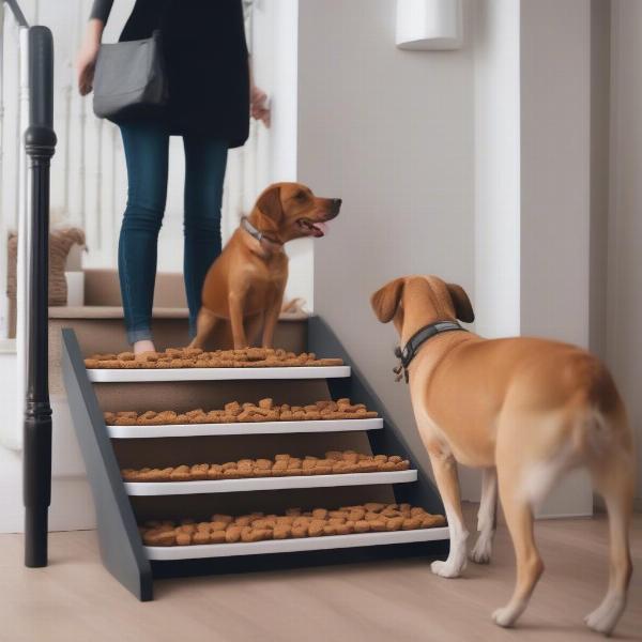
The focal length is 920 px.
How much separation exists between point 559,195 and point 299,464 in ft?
4.21

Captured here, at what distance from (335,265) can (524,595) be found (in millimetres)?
1610

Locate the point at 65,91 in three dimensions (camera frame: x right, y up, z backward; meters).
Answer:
(-1.41, 1.27, -5.06)

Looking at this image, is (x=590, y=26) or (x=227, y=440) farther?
(x=590, y=26)

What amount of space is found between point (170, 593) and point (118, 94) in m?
1.51

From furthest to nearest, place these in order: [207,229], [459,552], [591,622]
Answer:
[207,229]
[459,552]
[591,622]

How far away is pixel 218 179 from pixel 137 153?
0.30m

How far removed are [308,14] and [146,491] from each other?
1.79 meters

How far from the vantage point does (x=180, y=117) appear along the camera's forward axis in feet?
9.68

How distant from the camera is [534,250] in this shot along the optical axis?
117 inches

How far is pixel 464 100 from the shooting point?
3.27 m

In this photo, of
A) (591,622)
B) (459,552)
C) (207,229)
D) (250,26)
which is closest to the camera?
(591,622)

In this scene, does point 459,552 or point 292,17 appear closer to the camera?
point 459,552

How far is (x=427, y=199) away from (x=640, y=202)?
718 millimetres

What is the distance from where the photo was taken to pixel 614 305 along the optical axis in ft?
10.5

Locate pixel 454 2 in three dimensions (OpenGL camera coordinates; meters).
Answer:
(0.45, 1.08, -3.12)

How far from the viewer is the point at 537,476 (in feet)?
5.47

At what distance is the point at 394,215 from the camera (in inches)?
126

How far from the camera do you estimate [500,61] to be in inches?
122

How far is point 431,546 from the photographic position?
2.30 m

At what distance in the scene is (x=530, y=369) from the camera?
1.72 meters

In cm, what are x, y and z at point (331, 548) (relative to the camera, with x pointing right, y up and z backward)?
(2, -54, -219)

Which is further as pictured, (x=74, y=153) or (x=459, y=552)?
(x=74, y=153)
